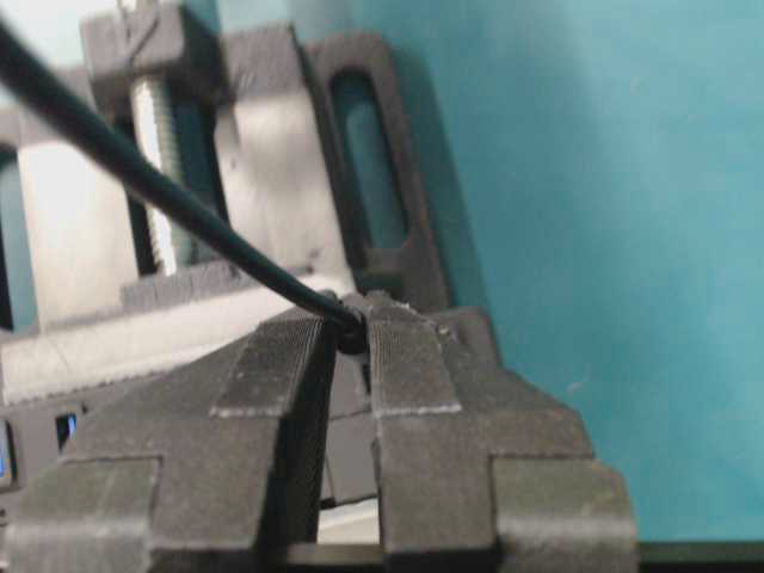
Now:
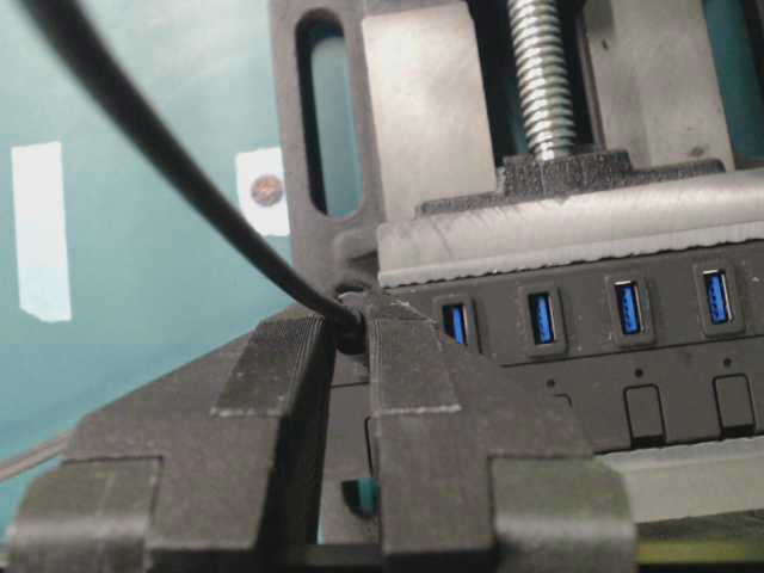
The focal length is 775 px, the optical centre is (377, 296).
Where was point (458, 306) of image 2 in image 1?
[69, 417]
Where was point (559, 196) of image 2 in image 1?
[167, 308]
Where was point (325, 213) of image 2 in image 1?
[10, 327]
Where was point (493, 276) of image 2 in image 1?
[107, 386]
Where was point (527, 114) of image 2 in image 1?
[151, 233]
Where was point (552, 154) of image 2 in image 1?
[173, 269]
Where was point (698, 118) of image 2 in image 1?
[316, 225]
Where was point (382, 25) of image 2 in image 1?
[40, 154]
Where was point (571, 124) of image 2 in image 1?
[190, 240]
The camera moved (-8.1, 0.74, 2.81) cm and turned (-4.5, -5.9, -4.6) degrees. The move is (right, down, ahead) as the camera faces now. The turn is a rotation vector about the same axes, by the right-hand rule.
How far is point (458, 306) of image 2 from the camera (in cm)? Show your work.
Match in image 1: (69, 417)
Lens distortion: small
Without the rotation = (69, 417) rotated by (4.5, 5.9, 4.6) degrees = (154, 331)
Shift in x = 154 - 458 = -304 px
Pixels from centre = 154 - 377 = -223 px
Depth = (focal length · move right - pixels from centre · move ahead) / shift = (775 · (-8.1) - (-223) · 2.81) / (-304) = (-6277.5 - (-626.63)) / (-304) = -5650.87 / (-304) = 18.6 cm
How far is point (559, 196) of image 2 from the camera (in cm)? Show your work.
Match in image 1: (167, 308)
Lens distortion: small
Without the rotation = (167, 308) rotated by (4.5, 5.9, 4.6) degrees = (252, 234)
Shift in x = 252 - 559 = -307 px
Pixels from centre = 252 - 377 = -125 px
Depth = (focal length · move right - pixels from centre · move ahead) / shift = (775 · (-8.1) - (-125) · 2.81) / (-307) = (-6277.5 - (-351.25)) / (-307) = -5926.25 / (-307) = 19.3 cm
